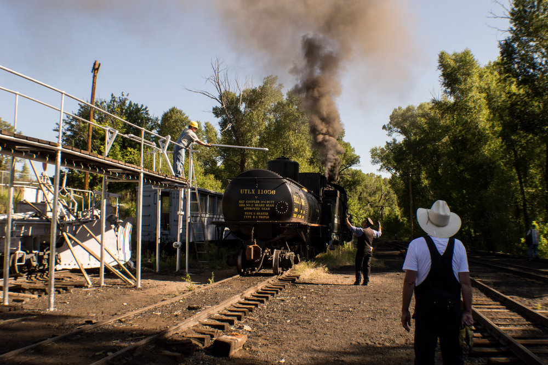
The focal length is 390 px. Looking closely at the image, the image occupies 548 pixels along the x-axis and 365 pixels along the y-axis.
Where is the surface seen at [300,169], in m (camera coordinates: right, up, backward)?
(2.21, 1.10, -32.53)

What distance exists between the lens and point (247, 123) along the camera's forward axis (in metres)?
37.1

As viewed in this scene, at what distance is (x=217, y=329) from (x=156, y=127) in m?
46.3

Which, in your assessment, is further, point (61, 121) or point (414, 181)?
point (414, 181)

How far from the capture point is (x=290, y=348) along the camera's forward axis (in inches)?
203

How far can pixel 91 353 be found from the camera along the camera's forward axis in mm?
4625

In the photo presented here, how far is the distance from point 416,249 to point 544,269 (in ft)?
49.3

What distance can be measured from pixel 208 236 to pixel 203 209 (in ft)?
3.98

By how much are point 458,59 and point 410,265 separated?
35.0 m

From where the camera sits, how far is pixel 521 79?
72.3 feet

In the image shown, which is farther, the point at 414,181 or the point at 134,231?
the point at 414,181

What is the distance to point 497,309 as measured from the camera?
7.78m

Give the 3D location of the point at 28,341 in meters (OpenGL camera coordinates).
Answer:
(-3.22, -2.07, -5.11)

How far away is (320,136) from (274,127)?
1467cm

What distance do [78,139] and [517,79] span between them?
34.6 meters

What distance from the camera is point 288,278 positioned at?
1116 centimetres

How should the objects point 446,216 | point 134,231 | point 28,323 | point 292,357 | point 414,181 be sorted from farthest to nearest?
point 414,181, point 134,231, point 28,323, point 292,357, point 446,216

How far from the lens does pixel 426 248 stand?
134 inches

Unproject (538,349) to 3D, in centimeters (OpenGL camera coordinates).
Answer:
(361, -227, -531)

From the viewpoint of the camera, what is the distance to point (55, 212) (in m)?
7.18

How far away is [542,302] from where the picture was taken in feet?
29.4

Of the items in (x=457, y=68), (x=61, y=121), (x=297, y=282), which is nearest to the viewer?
(x=61, y=121)
